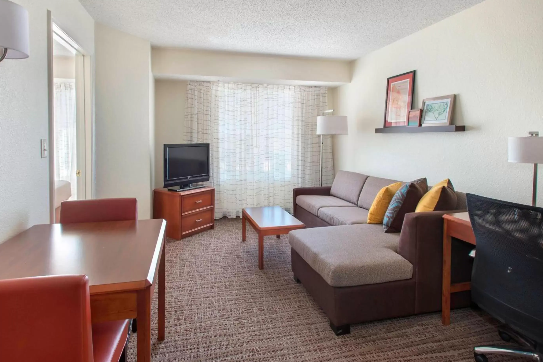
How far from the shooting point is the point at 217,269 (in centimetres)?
318

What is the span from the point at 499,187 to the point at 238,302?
2324 mm

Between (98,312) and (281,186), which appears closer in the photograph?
(98,312)

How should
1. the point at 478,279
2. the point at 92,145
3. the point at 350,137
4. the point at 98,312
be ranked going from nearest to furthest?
the point at 98,312, the point at 478,279, the point at 92,145, the point at 350,137

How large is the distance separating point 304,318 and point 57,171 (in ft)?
8.89

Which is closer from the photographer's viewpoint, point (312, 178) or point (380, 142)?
point (380, 142)

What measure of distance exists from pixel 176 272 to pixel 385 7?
3088 millimetres

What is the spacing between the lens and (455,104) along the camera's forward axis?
3.22 m

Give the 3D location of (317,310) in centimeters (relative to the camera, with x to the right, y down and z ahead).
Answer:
(34, 95, 243)

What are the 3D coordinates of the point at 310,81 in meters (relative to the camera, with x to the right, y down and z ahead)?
(0.60, -1.51, 5.04)

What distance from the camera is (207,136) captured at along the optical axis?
5.08 m

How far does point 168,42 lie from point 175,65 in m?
0.35

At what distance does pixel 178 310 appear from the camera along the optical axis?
2.39 m

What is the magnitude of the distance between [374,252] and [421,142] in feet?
6.14

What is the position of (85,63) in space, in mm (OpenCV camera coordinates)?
(-1859, -1172, 3278)

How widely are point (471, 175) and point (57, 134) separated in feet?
12.9

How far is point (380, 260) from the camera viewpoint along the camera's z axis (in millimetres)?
2181

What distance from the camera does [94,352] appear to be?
1163mm

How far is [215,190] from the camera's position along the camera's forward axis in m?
5.09

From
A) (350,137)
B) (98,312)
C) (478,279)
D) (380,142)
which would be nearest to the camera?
(98,312)

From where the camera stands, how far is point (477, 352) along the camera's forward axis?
1.85 metres

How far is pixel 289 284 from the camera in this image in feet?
9.35
